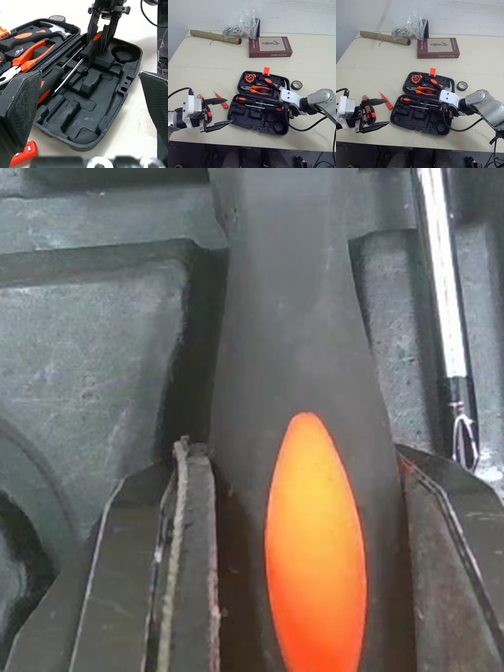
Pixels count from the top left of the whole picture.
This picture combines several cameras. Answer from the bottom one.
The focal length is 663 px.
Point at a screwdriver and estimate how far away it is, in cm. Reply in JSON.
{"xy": [306, 494], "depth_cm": 8.0}
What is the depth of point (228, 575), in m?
0.081
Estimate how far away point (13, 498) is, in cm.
10.9
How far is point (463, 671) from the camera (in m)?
0.067
